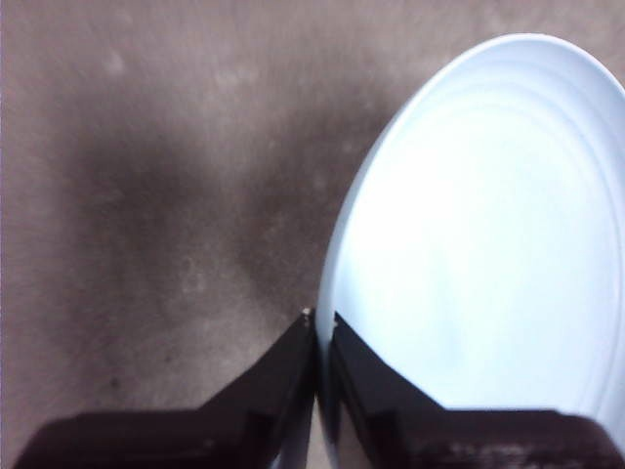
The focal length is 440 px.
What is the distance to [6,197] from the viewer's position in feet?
0.817

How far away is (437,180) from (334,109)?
0.174 meters

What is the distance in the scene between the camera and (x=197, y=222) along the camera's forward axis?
0.899 feet

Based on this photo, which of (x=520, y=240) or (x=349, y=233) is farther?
(x=520, y=240)

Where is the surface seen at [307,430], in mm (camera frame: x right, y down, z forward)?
(-3, 49, 111)

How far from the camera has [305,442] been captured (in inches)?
4.35

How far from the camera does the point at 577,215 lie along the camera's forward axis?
0.216 metres

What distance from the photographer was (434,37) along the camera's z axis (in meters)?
0.376

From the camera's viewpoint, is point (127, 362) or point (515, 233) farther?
point (127, 362)

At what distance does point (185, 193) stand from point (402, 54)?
211 millimetres

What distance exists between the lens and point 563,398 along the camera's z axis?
8.39 inches

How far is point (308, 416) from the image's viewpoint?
11.1 centimetres

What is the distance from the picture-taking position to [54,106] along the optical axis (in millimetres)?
271

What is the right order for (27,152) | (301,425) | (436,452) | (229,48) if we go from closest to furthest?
(436,452) < (301,425) < (27,152) < (229,48)

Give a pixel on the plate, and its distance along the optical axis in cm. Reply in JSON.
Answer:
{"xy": [488, 245], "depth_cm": 19.2}

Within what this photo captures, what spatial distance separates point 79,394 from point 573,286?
256 mm

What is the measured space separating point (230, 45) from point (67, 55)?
105 millimetres

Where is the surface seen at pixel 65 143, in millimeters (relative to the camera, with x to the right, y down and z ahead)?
(-152, -55, 267)
